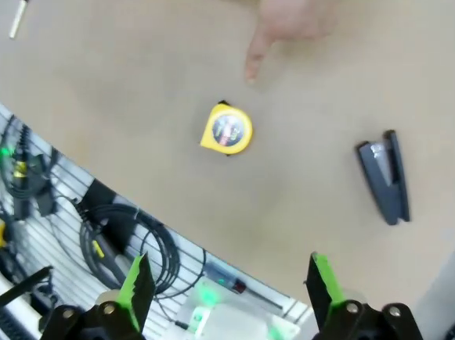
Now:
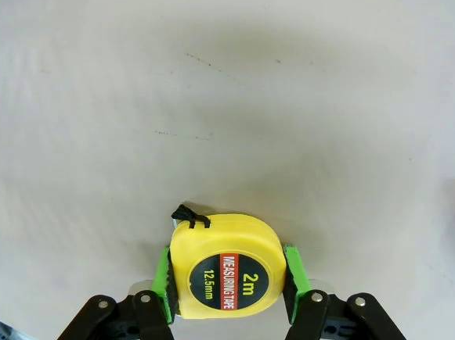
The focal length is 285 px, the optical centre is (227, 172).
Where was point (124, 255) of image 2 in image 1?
[190, 117]
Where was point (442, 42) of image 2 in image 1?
[344, 69]
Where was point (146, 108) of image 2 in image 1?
[226, 63]
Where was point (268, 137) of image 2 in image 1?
[263, 85]
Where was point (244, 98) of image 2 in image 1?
[259, 70]
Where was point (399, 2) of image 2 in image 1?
[326, 52]
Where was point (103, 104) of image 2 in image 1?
[212, 57]
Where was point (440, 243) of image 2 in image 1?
[338, 167]
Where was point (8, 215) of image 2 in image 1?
[141, 87]
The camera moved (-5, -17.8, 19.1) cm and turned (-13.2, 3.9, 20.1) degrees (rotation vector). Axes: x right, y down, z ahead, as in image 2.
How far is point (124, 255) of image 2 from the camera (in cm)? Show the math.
In image 1: (190, 117)
Lens distortion: too large to triangulate
Estimated depth ≈ 15.5 cm
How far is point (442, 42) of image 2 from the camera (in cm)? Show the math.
In image 1: (344, 69)
Lens distortion: too large to triangulate
Estimated depth ≈ 10.6 cm
